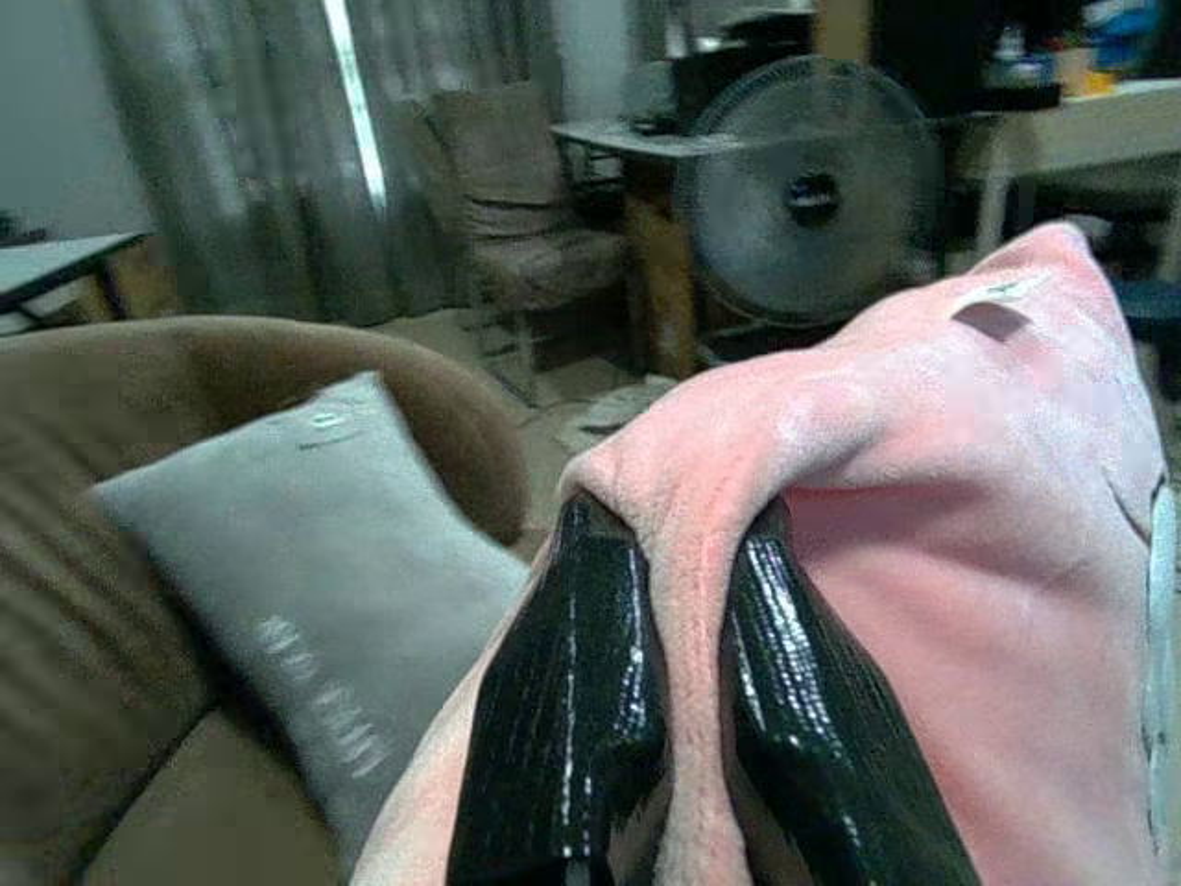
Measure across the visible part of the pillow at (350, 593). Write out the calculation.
Physical size: about 22.1 cm
Endpoints: (237, 669), (464, 518)
Size in pixels = sqrt((464 - 237)^2 + (669 - 518)^2) = 273 px
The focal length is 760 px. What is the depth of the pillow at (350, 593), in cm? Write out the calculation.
Depth = focal length * physical size / size in pixels = 760 * 22.1 / 273 = 61.5 cm
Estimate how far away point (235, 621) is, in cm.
61.1
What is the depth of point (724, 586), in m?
0.071
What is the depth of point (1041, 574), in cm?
12.3
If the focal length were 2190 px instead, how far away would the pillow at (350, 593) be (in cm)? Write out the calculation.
Depth = focal length * physical size / size in pixels = 2190 * 22.1 / 273 = 177.3 cm
